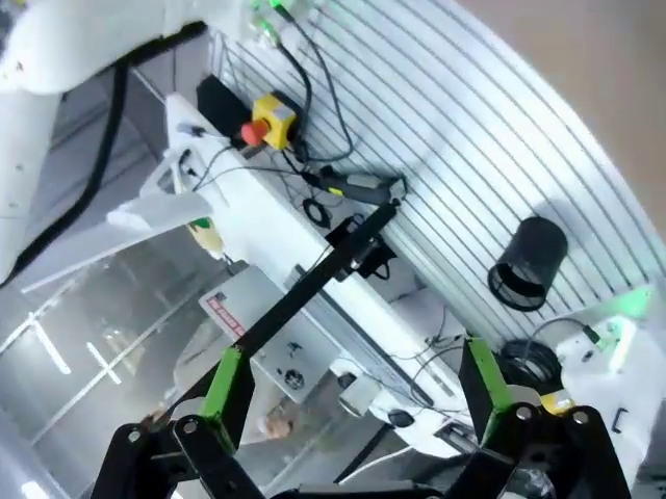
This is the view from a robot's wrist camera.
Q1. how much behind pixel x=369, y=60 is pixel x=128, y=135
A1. approximately 185.0 centimeters

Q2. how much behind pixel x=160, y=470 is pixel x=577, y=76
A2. approximately 10.7 centimeters

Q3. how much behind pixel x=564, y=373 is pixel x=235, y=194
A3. approximately 30.5 centimeters

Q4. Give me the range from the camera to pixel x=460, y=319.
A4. approximately 72.0 centimeters

